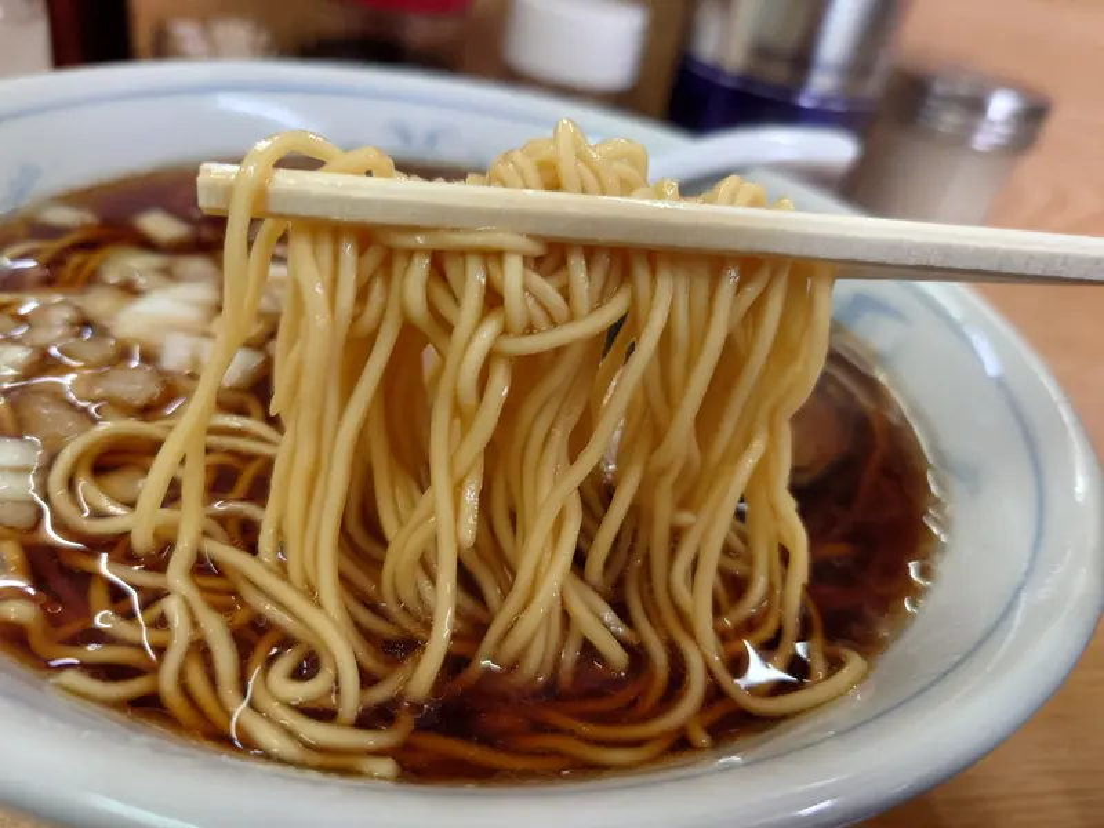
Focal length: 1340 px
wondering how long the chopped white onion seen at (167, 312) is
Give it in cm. approximately 2.2 cm
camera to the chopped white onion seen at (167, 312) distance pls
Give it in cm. approximately 27.1 cm
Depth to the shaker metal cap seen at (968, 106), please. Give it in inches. approximately 14.1 in
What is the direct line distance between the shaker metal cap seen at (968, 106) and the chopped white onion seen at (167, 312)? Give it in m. approximately 0.216 m
